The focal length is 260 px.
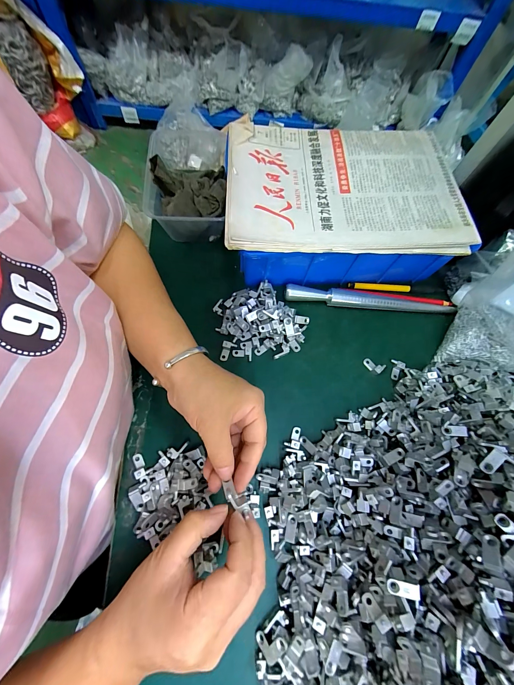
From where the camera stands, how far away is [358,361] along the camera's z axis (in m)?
0.335

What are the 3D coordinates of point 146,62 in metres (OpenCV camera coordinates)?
(-0.716, -1.818, 1.693)

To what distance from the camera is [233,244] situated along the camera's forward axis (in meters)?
0.273

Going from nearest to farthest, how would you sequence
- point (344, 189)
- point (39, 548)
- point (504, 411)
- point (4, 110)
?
point (4, 110) < point (39, 548) < point (504, 411) < point (344, 189)

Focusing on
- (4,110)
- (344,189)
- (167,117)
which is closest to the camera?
(4,110)

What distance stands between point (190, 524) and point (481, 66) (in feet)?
5.928

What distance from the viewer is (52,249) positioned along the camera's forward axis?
0.162 m

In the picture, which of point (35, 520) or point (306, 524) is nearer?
point (35, 520)

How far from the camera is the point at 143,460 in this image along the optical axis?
0.273 meters

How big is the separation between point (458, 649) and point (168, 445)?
0.272 m

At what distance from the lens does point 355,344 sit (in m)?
0.341

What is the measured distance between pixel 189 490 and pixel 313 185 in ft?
1.183

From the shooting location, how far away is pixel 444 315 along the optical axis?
36.6 cm

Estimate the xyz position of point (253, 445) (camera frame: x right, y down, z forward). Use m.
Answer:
(-0.003, 0.089, 0.225)

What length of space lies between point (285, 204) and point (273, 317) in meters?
0.131

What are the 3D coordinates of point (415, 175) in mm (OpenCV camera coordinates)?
(191, -202, 315)

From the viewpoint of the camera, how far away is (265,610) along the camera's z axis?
0.241 m

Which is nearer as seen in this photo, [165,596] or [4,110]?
[4,110]

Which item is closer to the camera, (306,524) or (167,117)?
(306,524)

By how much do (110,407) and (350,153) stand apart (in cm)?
39.1

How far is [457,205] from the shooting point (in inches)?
11.74

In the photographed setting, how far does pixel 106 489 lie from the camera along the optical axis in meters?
0.229

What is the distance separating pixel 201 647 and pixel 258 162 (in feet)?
1.432
